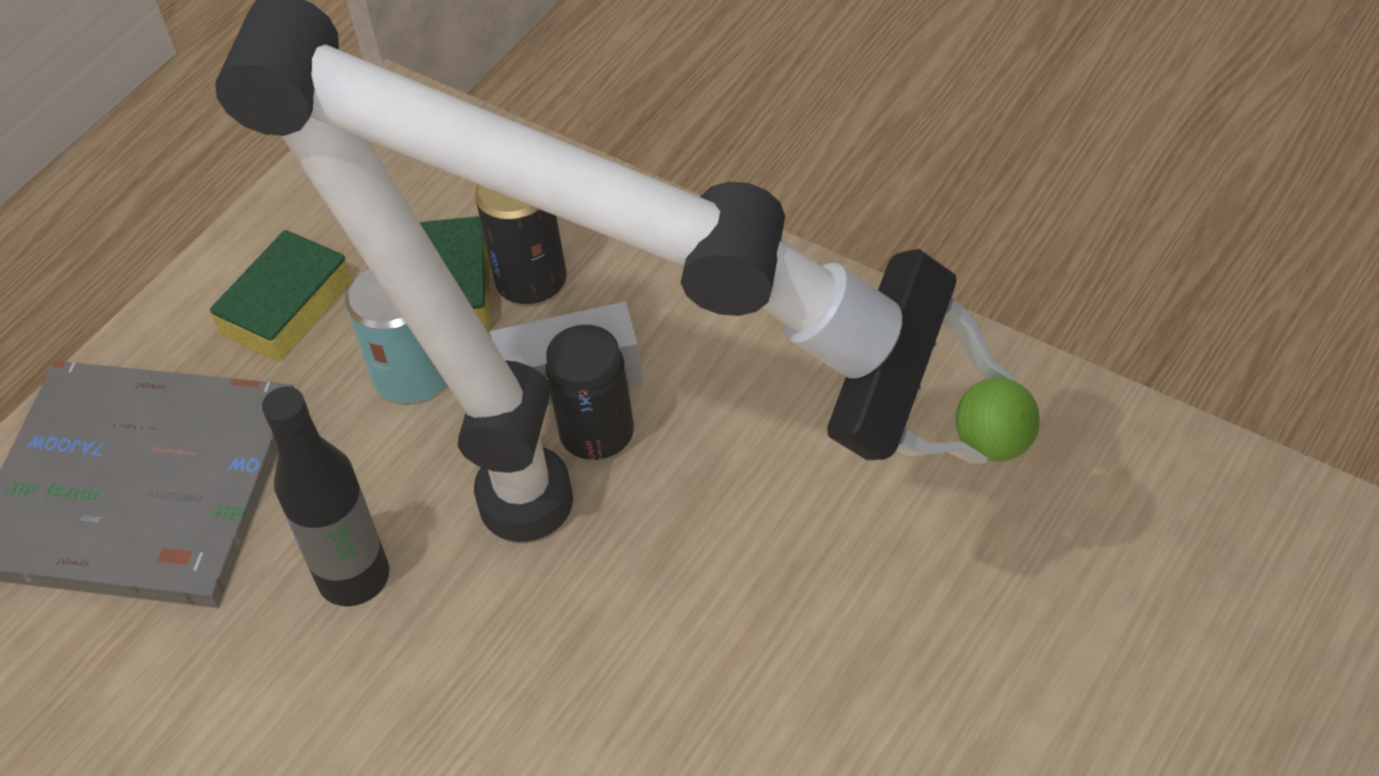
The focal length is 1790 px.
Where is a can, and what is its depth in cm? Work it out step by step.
Location: (521, 247)
Opposite edges: (486, 248), (558, 232)
Apparent span = √((558 - 486)² + (248 - 232)²) = 74 px
Actual span ≈ 6.4 cm
Distance from the camera = focal length · actual span / apparent span = 1790 · 6.4 / 74 = 154.8 cm
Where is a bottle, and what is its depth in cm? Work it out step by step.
Location: (324, 505)
Opposite edges: (284, 511), (356, 480)
Apparent span = √((356 - 284)² + (511 - 480)²) = 78 px
Actual span ≈ 5.7 cm
Distance from the camera = focal length · actual span / apparent span = 1790 · 5.7 / 78 = 130.8 cm
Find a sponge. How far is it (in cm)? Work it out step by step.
Location: (281, 294)
Opposite edges: (238, 342), (324, 246)
Apparent span = √((324 - 238)² + (342 - 246)²) = 129 px
Actual span ≈ 11.6 cm
Distance from the camera = focal length · actual span / apparent span = 1790 · 11.6 / 129 = 161.0 cm
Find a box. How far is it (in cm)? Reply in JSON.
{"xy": [134, 483], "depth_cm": 149.7}
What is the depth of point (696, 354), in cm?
156.8
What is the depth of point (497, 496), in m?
1.446
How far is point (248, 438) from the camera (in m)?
1.518
